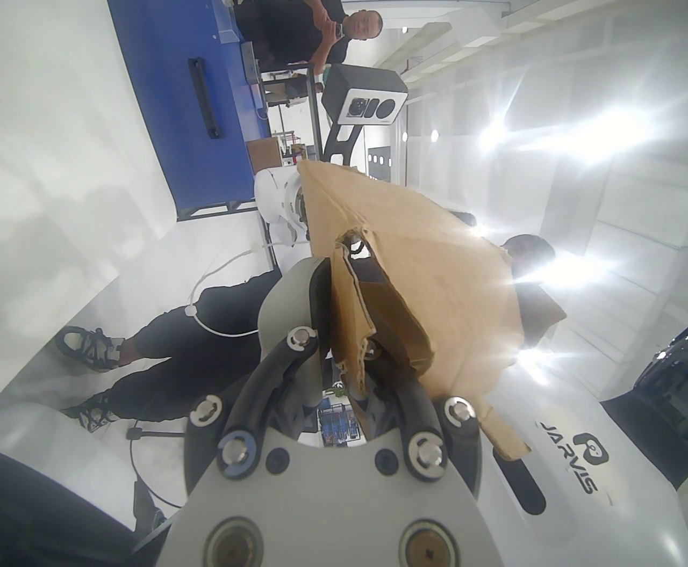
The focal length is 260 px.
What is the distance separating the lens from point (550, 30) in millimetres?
3507

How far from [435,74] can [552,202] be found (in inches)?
154.51

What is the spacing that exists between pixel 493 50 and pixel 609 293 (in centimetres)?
470.6

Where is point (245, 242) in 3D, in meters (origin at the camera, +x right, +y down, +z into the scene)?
(-1.281, -0.605, 3.727)

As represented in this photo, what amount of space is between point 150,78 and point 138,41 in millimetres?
63

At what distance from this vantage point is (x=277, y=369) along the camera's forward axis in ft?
0.269

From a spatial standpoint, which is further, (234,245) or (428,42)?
(428,42)

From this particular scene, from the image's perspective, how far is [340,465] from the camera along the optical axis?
0.058 metres

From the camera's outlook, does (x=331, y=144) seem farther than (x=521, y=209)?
No

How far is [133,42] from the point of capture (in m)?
0.405

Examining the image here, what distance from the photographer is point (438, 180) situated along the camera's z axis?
20.230 ft

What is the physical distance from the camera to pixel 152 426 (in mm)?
1226

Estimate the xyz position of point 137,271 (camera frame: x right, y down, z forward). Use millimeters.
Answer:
(-1044, -66, 1325)

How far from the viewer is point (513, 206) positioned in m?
4.694

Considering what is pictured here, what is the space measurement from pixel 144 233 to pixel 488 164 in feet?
20.052

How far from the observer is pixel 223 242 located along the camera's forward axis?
9.194ft

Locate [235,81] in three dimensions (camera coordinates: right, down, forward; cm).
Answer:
(-27.0, -55.6, 67.7)

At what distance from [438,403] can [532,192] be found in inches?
225.62

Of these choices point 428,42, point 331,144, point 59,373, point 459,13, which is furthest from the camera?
point 428,42

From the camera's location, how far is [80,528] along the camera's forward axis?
18.32 inches

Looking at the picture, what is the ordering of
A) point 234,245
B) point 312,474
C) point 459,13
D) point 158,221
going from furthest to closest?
point 459,13
point 234,245
point 158,221
point 312,474

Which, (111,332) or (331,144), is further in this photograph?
(111,332)

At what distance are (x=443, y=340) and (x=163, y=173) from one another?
578 mm
